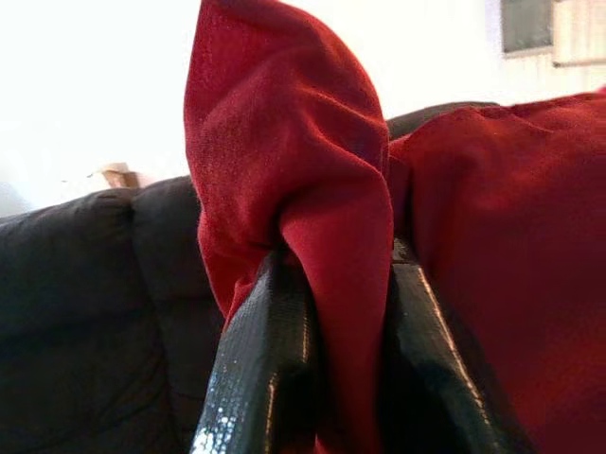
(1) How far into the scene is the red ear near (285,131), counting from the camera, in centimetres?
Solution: 7.4 centimetres
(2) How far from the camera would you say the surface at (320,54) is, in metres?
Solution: 0.082 metres
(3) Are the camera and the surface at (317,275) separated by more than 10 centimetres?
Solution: no
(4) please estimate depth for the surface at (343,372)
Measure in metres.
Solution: 0.061 metres
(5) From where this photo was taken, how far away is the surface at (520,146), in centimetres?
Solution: 10.6 centimetres
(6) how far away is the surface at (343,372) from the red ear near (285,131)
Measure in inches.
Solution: 1.7 inches
